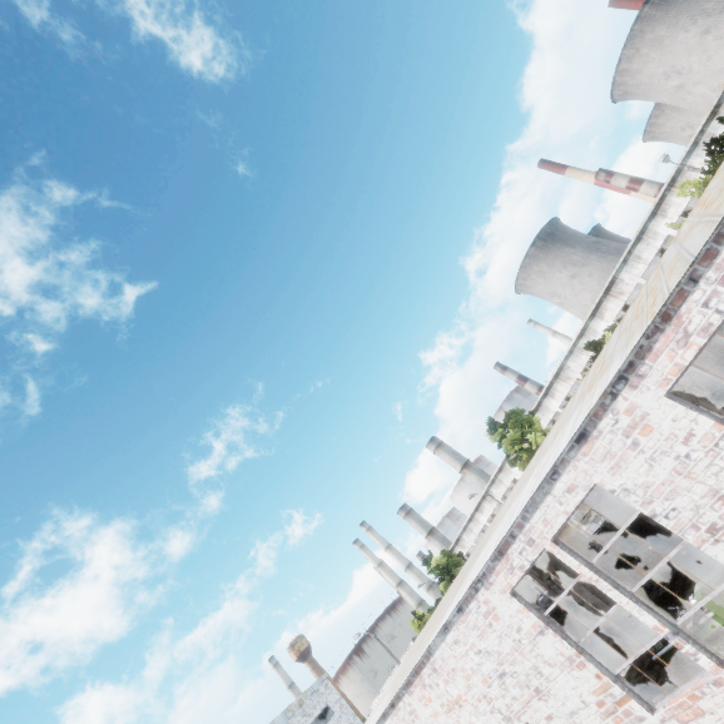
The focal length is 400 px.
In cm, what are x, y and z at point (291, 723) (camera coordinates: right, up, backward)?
(-628, -3254, -3483)

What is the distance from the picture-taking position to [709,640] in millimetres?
7706

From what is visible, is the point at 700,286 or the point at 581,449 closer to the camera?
the point at 700,286

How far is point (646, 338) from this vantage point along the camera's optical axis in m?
6.36

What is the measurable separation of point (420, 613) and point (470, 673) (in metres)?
61.4

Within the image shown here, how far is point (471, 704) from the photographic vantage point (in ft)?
34.8

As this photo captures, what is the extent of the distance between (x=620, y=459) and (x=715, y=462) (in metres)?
1.27

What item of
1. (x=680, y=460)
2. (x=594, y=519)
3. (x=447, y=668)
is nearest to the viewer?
(x=680, y=460)

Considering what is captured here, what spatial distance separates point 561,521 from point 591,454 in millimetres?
1658

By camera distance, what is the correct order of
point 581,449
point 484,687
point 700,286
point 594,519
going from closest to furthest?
point 700,286, point 581,449, point 484,687, point 594,519

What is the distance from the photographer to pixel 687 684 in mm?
7123

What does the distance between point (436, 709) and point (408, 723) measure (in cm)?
186

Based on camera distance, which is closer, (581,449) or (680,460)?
(680,460)

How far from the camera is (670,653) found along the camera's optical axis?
8.22m

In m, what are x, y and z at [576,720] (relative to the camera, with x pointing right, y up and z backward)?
(4.83, -8.06, -8.62)

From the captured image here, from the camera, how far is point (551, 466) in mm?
7536

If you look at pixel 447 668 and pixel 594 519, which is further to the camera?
pixel 594 519

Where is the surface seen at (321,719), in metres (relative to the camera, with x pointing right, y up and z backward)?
(-4.18, -37.60, -40.65)

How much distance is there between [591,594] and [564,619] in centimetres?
1103

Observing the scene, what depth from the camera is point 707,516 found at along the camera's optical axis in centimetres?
631

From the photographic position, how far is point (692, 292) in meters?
5.89

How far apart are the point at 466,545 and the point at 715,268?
5339 centimetres

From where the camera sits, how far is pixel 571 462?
24.7ft
